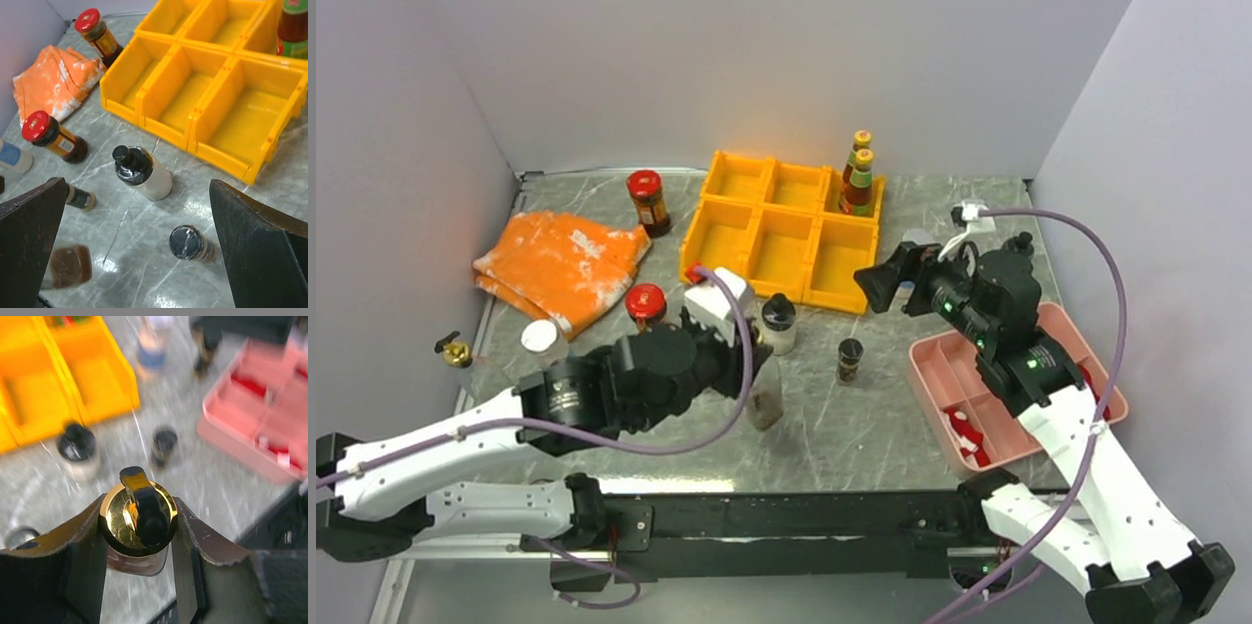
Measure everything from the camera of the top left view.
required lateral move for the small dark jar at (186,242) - Right.
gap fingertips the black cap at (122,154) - 20 centimeters.
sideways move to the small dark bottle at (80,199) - Left by 12 centimeters.
